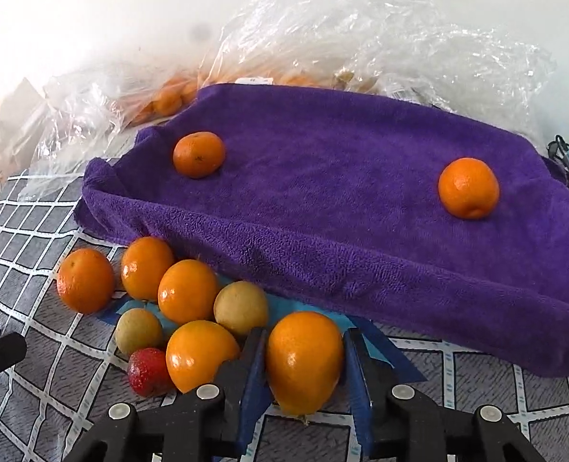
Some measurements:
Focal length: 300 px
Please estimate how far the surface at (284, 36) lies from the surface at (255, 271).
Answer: 32.7 cm
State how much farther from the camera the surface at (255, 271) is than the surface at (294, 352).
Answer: 4.6 cm
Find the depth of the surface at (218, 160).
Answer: 22.2 cm
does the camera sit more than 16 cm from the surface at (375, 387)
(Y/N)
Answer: N
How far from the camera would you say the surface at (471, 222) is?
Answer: 17.3 cm
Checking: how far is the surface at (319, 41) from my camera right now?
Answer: 32.1 cm
